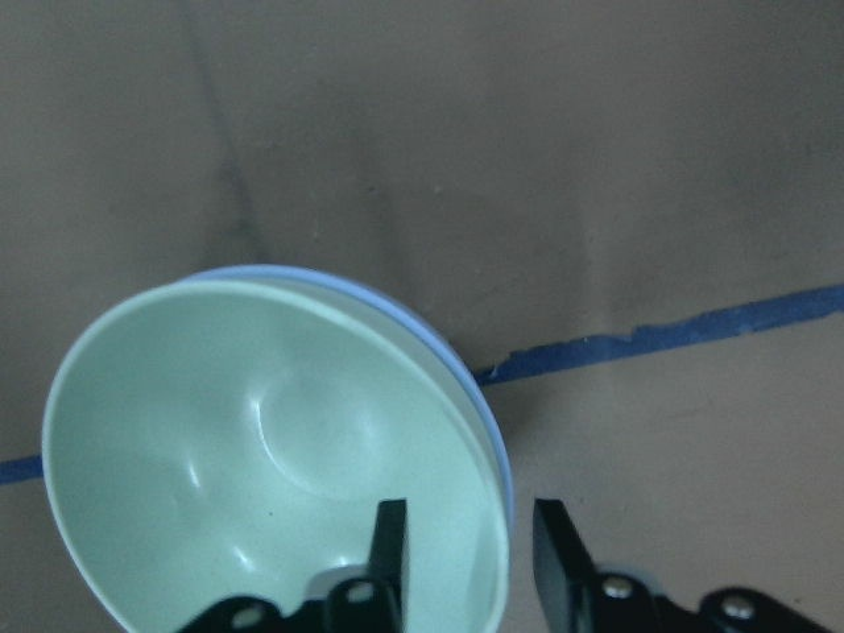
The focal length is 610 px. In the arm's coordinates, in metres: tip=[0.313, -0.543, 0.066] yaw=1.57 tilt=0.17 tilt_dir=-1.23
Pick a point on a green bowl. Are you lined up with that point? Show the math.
Green bowl: pixel (264, 463)
Where the gripper would land: (478, 486)
Offset right in the picture ≈ -0.080 m
Offset up in the picture ≈ -0.005 m, ignoring height (the point only appears above the landing spot because of the viewpoint)
Picture right, in the arm's axes = (cos(yaw), sin(yaw)) = (cos(1.57), sin(1.57)) = (0.001, 1.000)
Picture up, in the arm's axes = (-sin(yaw), cos(yaw)) = (-1.000, 0.001)
Move = offset right × picture right + offset up × picture up = -0.080 × (0.001, 1.000) + (-0.005) × (-1.000, 0.001) = (0.005, -0.080) m
Target = tip + move = (0.313, -0.543) + (0.005, -0.080) = (0.318, -0.623) m
Length of the move = √(0.005² + (-0.080)²) = 0.080 m
Lined up (within 0.02 m)? 0.080 ≥ 0.02, so no
